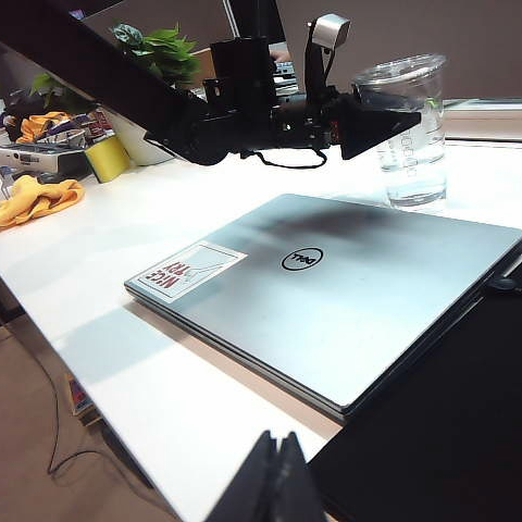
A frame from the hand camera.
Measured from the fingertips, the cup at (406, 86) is 0.425m away.
